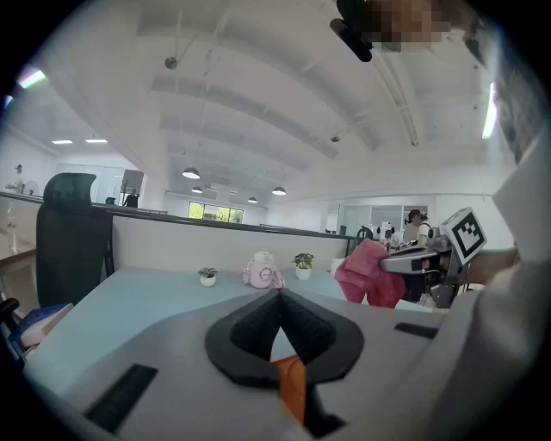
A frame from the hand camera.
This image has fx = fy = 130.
Query: Quick check: how far is point column 227, row 127 from point column 310, row 155 (m)?
Result: 2.78 metres
Query: Estimate depth: point column 227, row 127. Give it in m.
Result: 3.11 metres
Query: How far is point column 310, row 155 from me, looking through this camera (m)?
Result: 4.11 metres
Query: Need to know if point column 368, row 201 is further from the camera than point column 232, row 177.
Result: no
